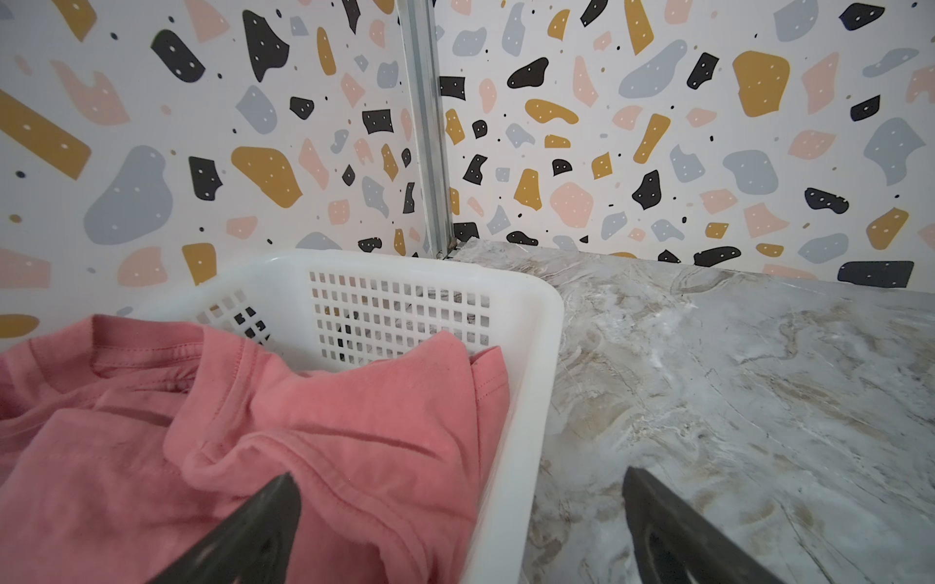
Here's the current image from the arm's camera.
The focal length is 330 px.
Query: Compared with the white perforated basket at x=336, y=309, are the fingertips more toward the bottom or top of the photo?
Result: The fingertips are closer to the bottom edge than the white perforated basket at x=336, y=309.
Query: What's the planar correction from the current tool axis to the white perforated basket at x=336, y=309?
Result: Go 0.107 meters to the left and 0.044 meters down.
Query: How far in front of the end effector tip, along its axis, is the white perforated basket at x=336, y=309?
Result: 0.195 meters or so.
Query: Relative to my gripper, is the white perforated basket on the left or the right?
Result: That's left.
